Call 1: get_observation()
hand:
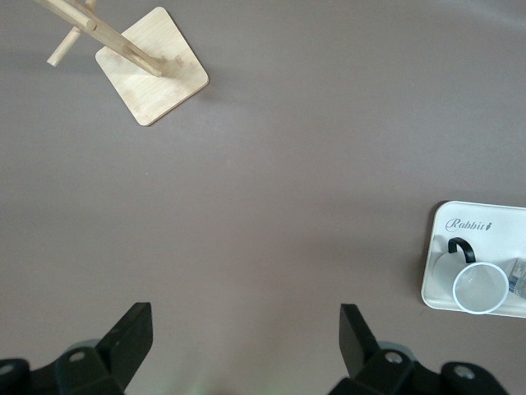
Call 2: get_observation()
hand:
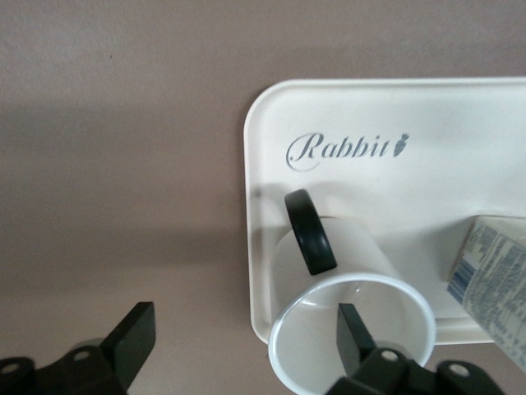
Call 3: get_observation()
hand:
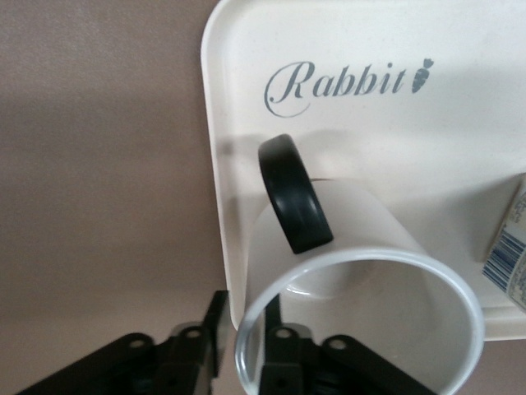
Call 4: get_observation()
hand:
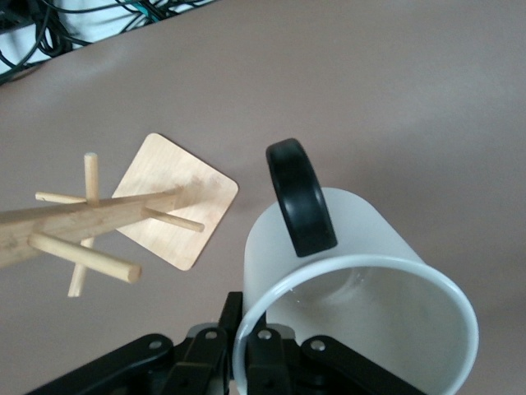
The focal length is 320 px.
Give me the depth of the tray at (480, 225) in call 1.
about 61.8 cm
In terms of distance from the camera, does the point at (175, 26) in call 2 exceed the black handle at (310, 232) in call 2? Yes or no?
yes
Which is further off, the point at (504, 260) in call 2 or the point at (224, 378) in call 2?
the point at (224, 378) in call 2
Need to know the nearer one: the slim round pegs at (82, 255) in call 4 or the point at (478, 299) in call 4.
the slim round pegs at (82, 255) in call 4
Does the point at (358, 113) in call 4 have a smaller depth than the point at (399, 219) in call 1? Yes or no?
yes
